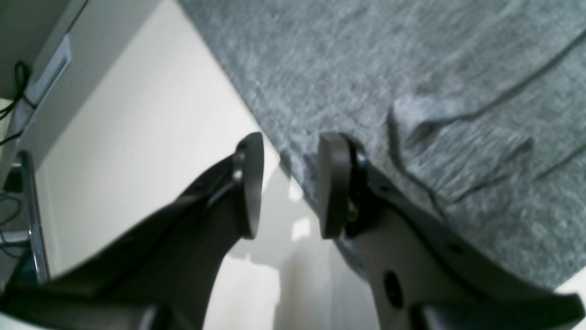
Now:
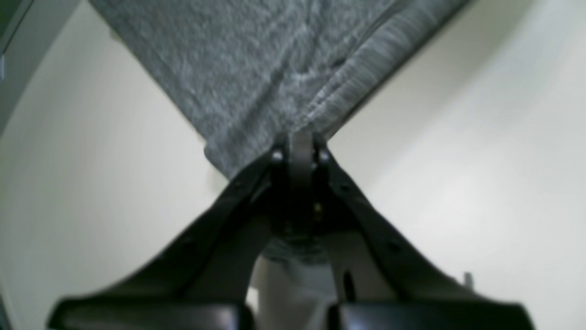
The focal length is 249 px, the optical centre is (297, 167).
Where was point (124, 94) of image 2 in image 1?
[213, 106]
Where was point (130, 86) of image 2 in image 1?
[221, 99]
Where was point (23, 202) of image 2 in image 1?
[106, 195]
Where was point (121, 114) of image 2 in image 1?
[209, 127]
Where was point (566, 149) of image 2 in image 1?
out of view
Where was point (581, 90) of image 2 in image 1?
out of view
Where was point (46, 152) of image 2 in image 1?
[130, 151]
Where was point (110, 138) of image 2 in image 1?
[196, 150]
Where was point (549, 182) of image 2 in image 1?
out of view
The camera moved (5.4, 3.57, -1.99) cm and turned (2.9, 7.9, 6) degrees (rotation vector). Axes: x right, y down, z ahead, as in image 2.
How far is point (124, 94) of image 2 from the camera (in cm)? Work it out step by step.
Same point in image 1: (213, 106)
Lens distortion: small
Without the rotation = (213, 106) rotated by (-2.9, -7.9, -6) degrees = (168, 127)
Parallax in x = 168 - 124 = 44 px
Pixels from centre = 168 - 297 = -129 px
Depth = (focal length * move right - pixels from centre * move ahead) / parallax = (249 * 5.4 - (-129) * (-1.99)) / 44 = (1344.6 - 256.71) / 44 = 1087.89 / 44 = 24.7 cm
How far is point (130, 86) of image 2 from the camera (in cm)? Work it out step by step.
Same point in image 1: (221, 99)
Lens distortion: small
Without the rotation = (221, 99) rotated by (-2.9, -7.9, -6) degrees = (176, 119)
Parallax in x = 176 - 130 = 46 px
Pixels from centre = 176 - 297 = -121 px
Depth = (focal length * move right - pixels from centre * move ahead) / parallax = (249 * 5.4 - (-121) * (-1.99)) / 46 = (1344.6 - 240.79) / 46 = 1103.81 / 46 = 24.0 cm
